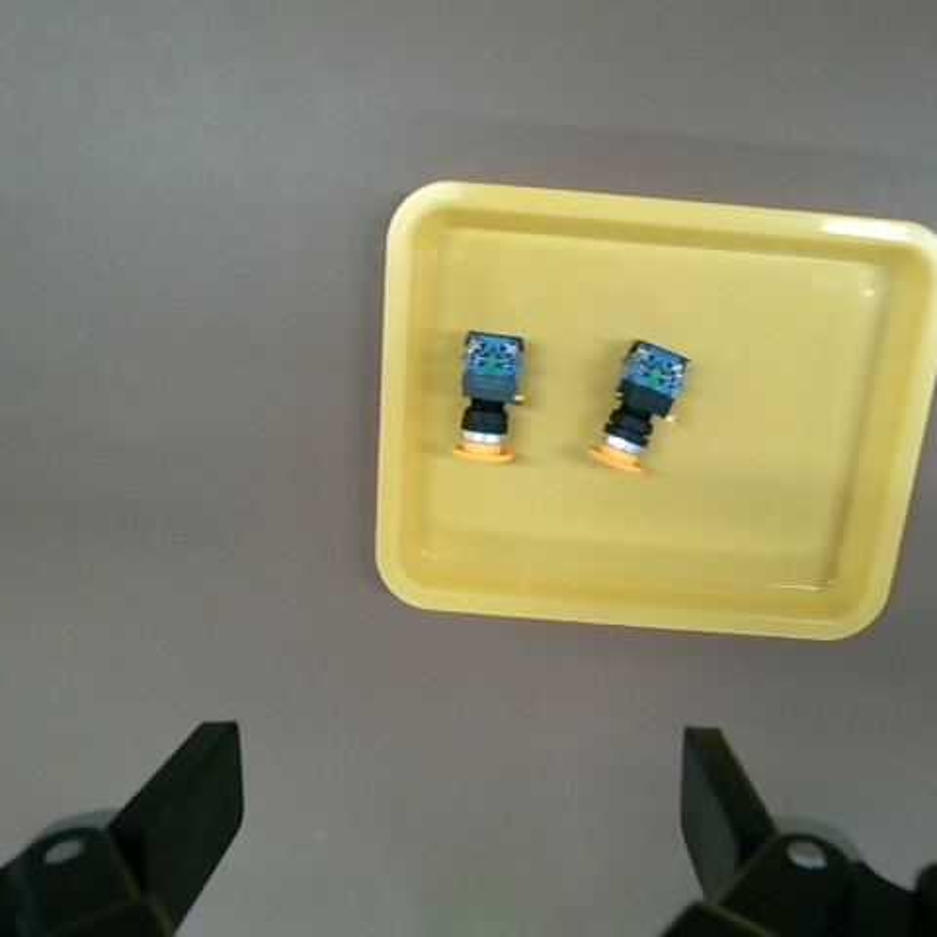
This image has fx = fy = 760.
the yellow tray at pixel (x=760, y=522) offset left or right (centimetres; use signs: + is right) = +17.5
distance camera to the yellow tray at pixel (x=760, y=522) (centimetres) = 50.5
